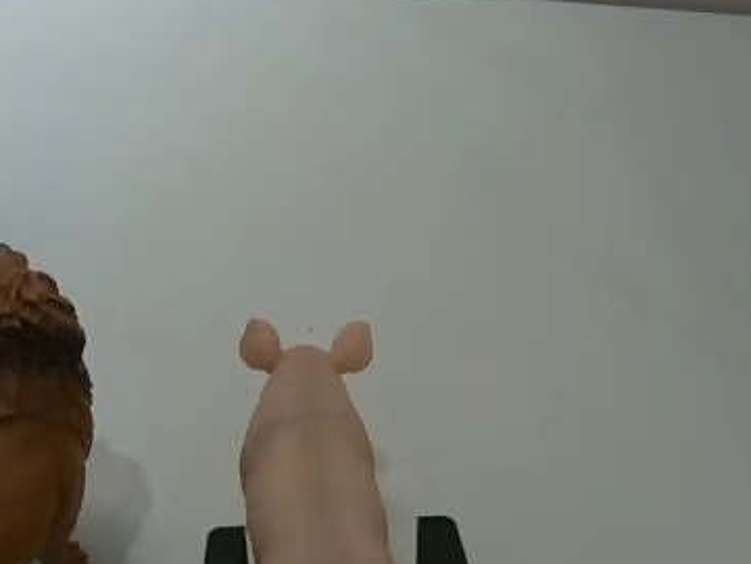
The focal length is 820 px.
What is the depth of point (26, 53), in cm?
38.6
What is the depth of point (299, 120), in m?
0.356
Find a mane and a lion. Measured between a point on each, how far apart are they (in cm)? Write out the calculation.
Mane: at (5, 356), depth ≈ 16.0 cm
Lion: at (1, 477), depth ≈ 15.4 cm
Difference across the image ≈ 2.3 cm
Depth difference = 16.0 − 15.4 = 0.6 cm
Distance = √(difference across the image² + depth difference²) = √(2.3² + 0.6²) = 2.4 cm
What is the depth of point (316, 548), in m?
0.156
